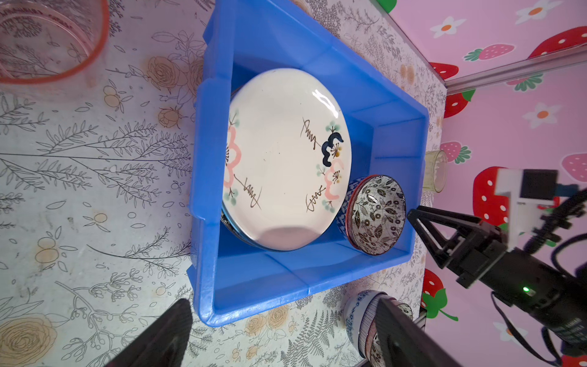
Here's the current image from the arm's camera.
Between the spot at <457, 42> and the spot at <200, 323>, the one that lies farther from the camera is the spot at <457, 42>.
Between the cream floral plate at <283, 152> and the spot at <419, 268>, the one that lies farther from the camera is the spot at <419, 268>.
Between the spot at <460, 124> and the spot at <171, 343>, the one that lies farther from the camera is the spot at <460, 124>.
Between the spot at <519, 253> and the spot at <272, 24>, the one that lies farther from the camera is the spot at <519, 253>.
The estimated distance from the cream floral plate at <283, 152> to the spot at <419, 268> is 64 cm.
From the spot at <171, 343> to the spot at <460, 124> it is 91 cm.
The Euclidean distance from the spot at <200, 323> to the spot at <272, 24> measures 31 cm.
